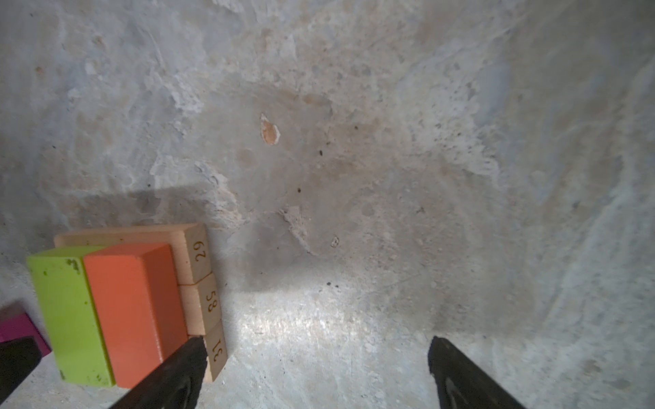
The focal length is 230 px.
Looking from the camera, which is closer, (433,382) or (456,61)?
(456,61)

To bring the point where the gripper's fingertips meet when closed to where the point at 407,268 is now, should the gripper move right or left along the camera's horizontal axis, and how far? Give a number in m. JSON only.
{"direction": "right", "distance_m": 0.042}

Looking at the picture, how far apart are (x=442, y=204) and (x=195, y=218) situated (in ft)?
0.376

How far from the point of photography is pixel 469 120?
8.8cm

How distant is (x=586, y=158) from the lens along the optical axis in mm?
84

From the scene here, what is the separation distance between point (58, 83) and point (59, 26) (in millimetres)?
23

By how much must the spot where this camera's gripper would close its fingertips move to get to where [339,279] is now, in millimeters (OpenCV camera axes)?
(12, -24, 15)

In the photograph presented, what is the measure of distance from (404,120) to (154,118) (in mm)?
114

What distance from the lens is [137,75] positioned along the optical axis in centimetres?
10.6

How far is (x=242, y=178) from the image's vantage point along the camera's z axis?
10.7 cm

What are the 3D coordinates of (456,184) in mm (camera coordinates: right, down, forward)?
(57, -13, 93)

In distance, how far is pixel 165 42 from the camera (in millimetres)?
101

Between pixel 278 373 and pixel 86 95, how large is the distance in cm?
16.4

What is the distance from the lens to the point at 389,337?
0.110 metres

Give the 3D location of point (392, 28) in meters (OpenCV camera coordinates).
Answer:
(0.029, -0.067, 0.086)

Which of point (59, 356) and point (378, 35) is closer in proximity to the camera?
point (378, 35)

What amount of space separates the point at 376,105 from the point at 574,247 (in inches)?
3.68

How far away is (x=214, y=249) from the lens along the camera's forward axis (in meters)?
0.117

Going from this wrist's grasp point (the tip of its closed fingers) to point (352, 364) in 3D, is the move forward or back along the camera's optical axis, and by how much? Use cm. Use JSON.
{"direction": "forward", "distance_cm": 2.2}

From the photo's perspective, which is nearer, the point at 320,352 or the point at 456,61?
the point at 456,61

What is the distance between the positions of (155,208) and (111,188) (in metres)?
0.027

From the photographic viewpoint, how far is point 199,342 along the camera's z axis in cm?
9.2

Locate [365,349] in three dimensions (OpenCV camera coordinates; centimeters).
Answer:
(2.5, 6.0, 11.4)

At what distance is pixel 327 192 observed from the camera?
0.335ft

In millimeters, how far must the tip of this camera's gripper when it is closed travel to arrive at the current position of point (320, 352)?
28
